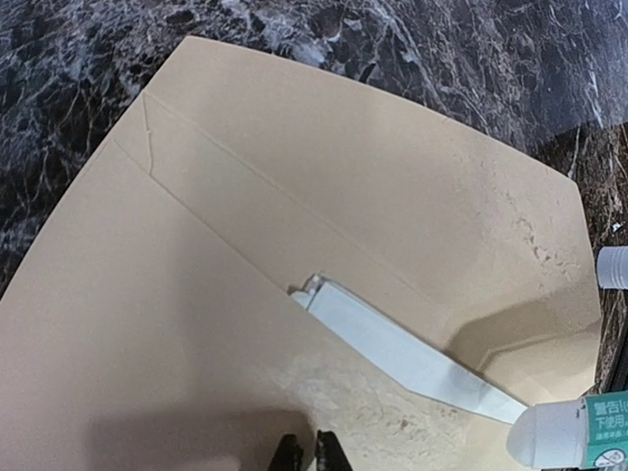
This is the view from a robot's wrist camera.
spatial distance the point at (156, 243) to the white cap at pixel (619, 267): 0.21m.
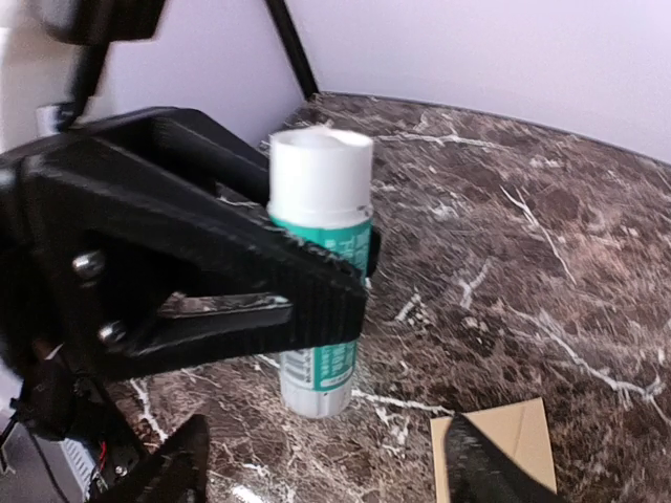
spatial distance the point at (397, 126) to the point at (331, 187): 0.57m.
